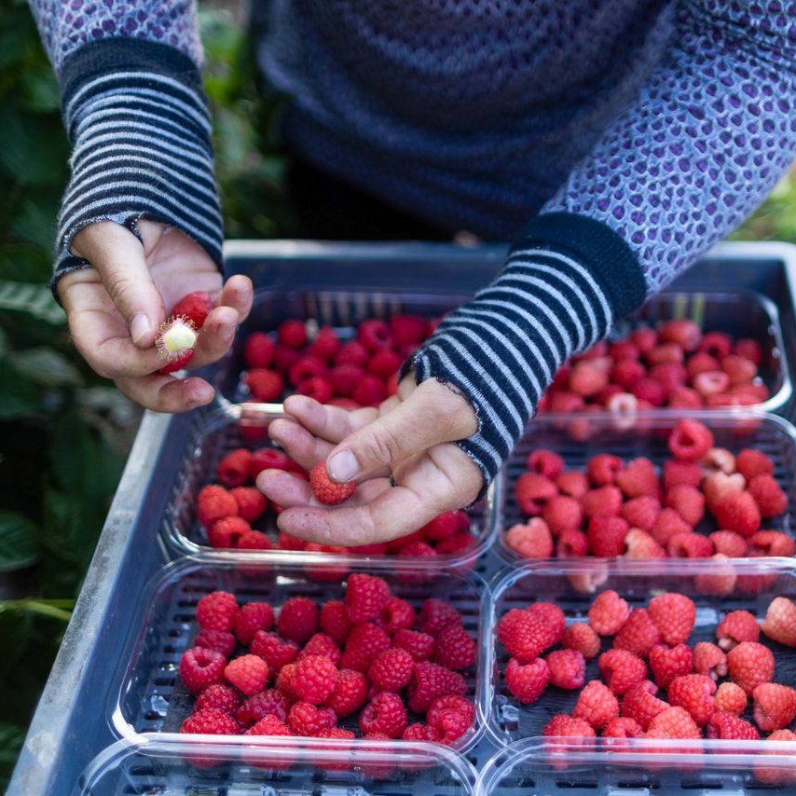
**Kindly provide the distance between the black and white striped cuff near (531, 324) and the clear plastic container near (710, 608). (in centimetres)**
18.3 centimetres

